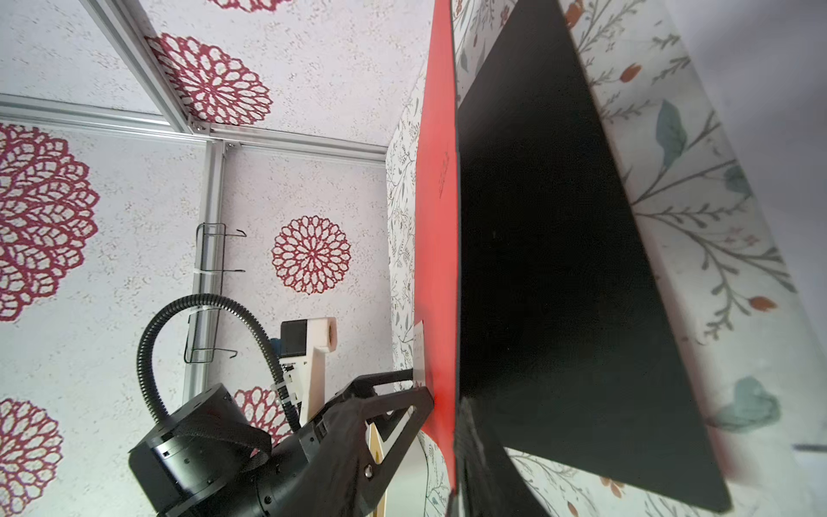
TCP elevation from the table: 12.0 cm
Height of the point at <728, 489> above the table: 0.0 cm
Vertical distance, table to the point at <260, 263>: 23.1 cm
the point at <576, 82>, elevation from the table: 0.0 cm
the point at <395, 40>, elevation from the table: 2.0 cm
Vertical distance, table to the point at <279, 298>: 19.1 cm
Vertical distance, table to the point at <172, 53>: 34.4 cm
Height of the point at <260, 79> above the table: 22.4 cm
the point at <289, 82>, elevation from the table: 17.7 cm
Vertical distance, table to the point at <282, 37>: 18.4 cm
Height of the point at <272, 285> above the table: 20.4 cm
